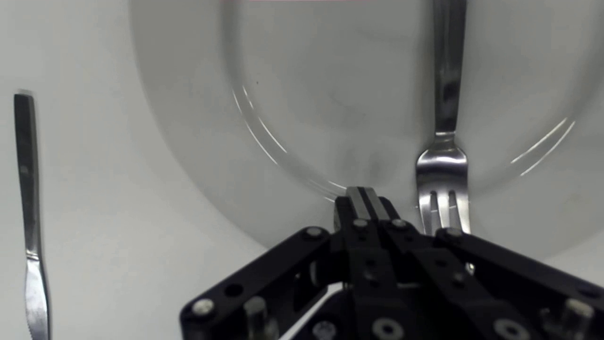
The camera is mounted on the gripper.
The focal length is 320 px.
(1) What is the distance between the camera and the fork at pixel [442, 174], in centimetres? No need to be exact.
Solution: 17
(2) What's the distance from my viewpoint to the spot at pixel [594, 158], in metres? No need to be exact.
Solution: 0.16
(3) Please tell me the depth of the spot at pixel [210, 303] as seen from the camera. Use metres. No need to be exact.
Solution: 0.09
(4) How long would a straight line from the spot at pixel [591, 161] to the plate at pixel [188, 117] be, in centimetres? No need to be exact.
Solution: 21
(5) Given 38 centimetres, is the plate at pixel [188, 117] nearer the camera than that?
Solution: yes
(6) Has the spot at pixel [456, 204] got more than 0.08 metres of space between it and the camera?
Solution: yes
